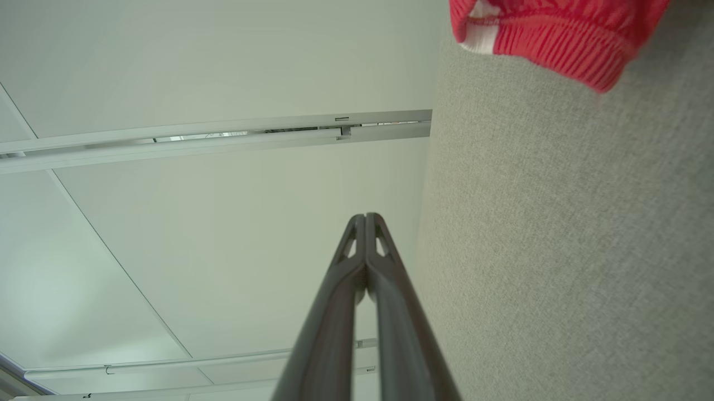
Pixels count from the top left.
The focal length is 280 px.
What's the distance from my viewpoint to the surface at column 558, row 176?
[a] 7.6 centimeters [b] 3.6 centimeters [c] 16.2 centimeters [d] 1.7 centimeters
[c] 16.2 centimeters
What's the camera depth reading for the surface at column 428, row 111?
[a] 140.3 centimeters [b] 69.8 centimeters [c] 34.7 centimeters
[b] 69.8 centimeters
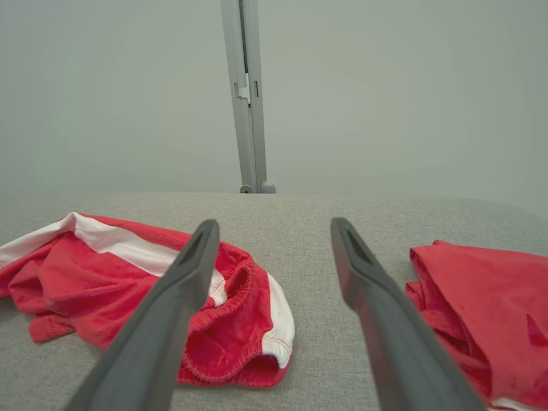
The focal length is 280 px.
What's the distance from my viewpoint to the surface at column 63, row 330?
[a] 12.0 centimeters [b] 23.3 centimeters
[b] 23.3 centimeters
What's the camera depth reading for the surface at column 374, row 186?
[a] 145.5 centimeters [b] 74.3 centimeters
[b] 74.3 centimeters
